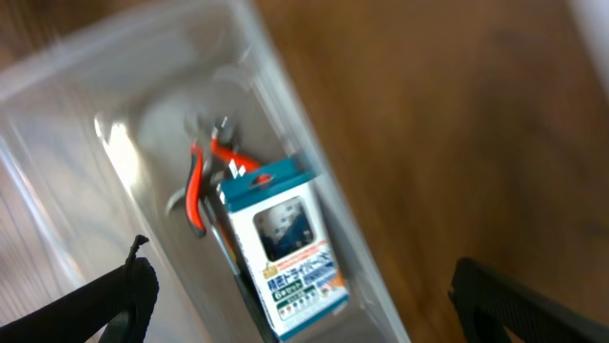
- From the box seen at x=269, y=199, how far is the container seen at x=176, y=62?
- ~159 millimeters
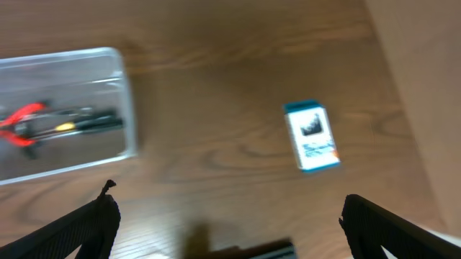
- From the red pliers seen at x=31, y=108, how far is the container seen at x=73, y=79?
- ~90 millimeters
